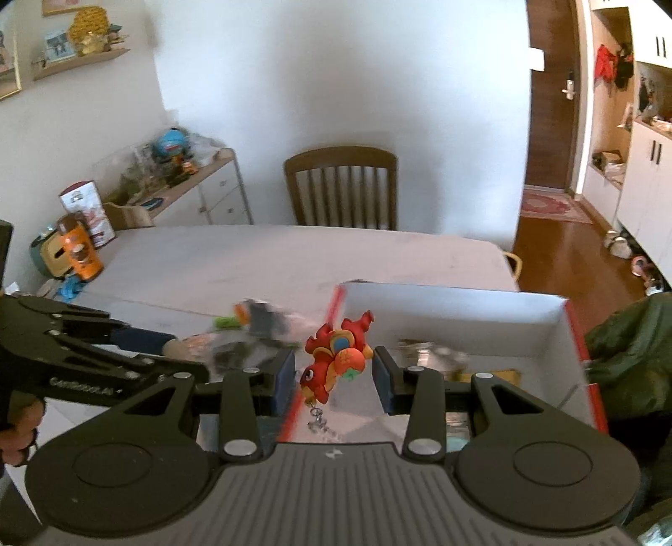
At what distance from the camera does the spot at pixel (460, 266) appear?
0.527 meters
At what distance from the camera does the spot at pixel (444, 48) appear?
0.851 meters
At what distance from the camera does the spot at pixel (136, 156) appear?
1.042 meters
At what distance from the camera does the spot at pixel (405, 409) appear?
0.087 meters
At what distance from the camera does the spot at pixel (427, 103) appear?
1.007 meters
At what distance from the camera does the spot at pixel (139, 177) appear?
1.050 meters
